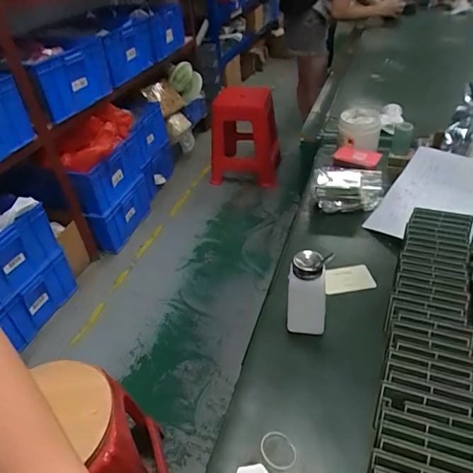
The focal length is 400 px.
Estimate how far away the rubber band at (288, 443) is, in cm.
46.9
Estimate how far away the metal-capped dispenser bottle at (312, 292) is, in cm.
56.9
